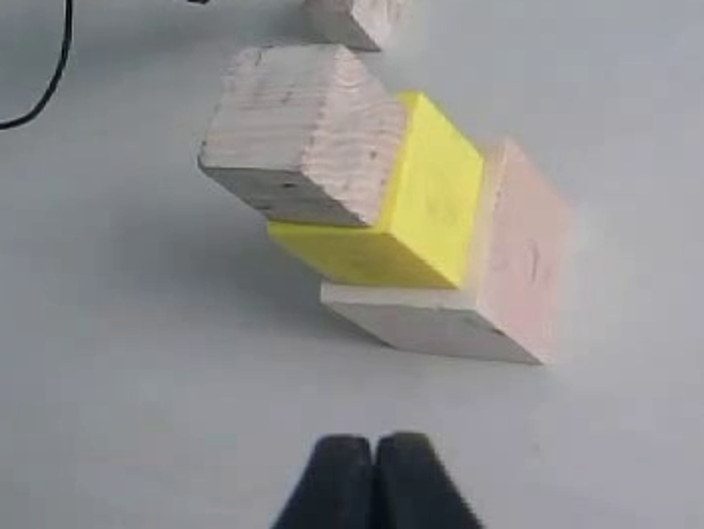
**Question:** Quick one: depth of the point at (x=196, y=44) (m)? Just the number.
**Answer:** 0.676

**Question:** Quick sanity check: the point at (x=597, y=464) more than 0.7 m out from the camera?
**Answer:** no

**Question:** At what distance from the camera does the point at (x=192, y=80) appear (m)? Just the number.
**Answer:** 0.664

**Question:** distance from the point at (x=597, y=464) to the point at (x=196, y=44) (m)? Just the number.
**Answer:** 0.404

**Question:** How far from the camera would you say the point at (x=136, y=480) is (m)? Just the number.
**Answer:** 0.561

